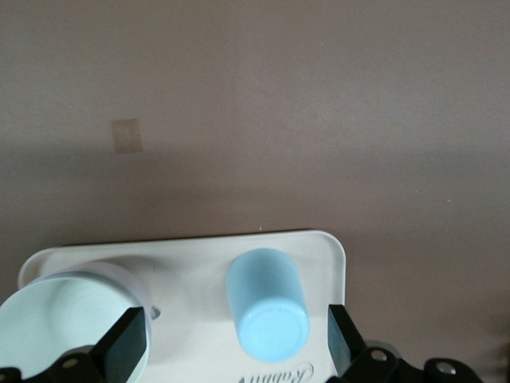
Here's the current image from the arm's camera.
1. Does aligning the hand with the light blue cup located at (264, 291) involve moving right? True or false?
True
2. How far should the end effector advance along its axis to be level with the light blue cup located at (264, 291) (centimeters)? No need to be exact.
Approx. 8 cm
